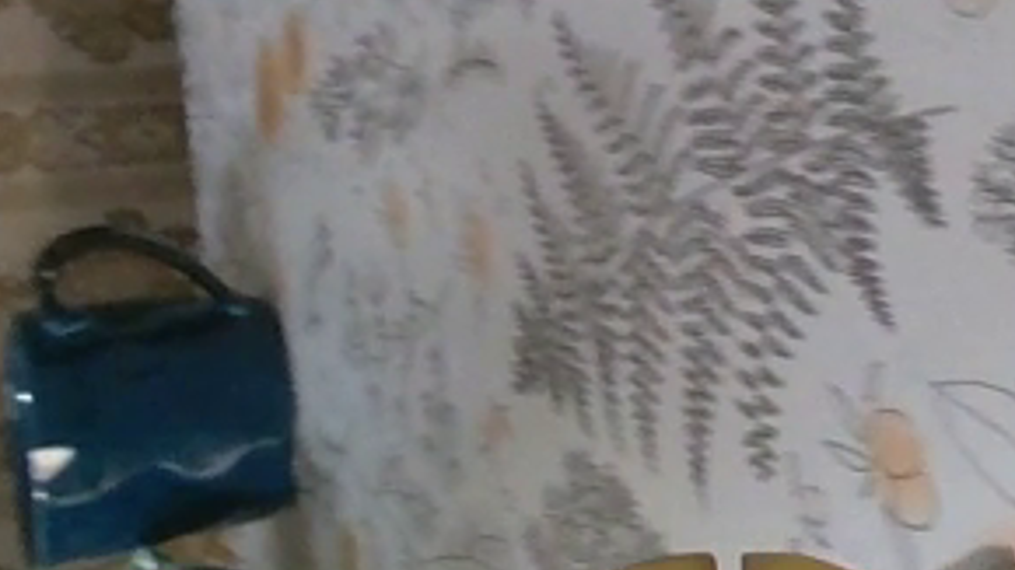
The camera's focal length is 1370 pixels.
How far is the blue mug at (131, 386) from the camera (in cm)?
42.6
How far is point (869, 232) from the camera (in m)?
0.20
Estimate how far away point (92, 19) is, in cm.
67.9
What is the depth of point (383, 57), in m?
0.38
